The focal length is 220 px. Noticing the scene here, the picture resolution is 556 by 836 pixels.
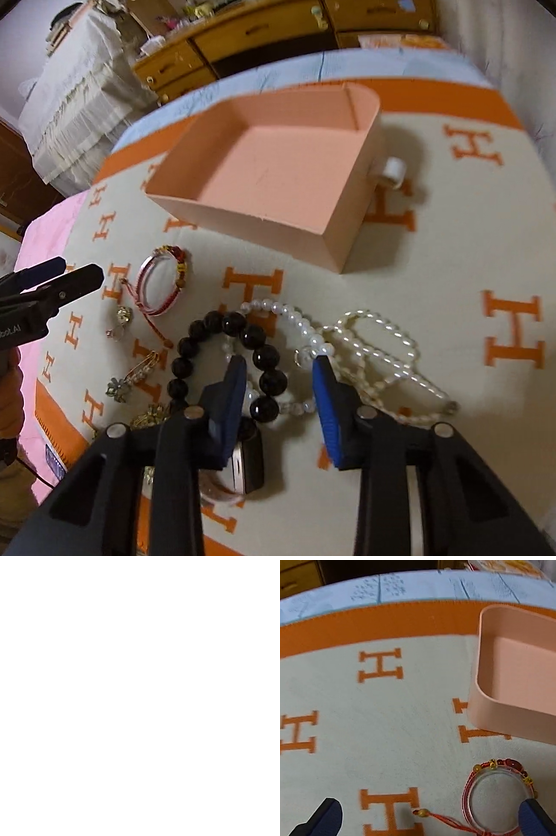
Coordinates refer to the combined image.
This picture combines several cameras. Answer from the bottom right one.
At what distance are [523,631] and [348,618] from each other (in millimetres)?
219

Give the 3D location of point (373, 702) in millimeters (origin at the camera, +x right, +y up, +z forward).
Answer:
(-41, -4, 205)

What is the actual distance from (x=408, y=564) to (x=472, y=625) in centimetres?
78.6

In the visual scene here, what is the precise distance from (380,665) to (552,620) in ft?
0.633

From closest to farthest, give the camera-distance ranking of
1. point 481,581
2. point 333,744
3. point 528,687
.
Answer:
1. point 333,744
2. point 528,687
3. point 481,581

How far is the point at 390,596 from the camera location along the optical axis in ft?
1.009

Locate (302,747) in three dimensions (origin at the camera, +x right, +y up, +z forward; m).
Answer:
(-0.107, -0.041, 0.183)

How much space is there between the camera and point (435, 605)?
0.288 meters

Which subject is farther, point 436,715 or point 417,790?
point 436,715

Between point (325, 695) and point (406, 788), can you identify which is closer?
point (406, 788)

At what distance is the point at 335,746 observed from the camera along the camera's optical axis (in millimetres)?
183

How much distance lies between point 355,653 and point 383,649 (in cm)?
3.3

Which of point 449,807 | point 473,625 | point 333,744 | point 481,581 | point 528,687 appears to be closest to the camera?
point 449,807

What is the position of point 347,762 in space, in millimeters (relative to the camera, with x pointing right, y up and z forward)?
(-59, -52, 174)

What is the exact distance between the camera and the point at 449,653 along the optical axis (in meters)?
0.235

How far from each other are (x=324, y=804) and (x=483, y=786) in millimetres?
119

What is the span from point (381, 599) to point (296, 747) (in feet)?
0.757

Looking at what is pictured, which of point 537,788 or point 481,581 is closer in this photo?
point 537,788

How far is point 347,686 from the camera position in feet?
0.712

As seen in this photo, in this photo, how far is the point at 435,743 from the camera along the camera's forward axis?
181 mm

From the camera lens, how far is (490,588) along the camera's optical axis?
32.0cm

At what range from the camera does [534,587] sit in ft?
1.108

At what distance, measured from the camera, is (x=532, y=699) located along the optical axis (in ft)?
0.656
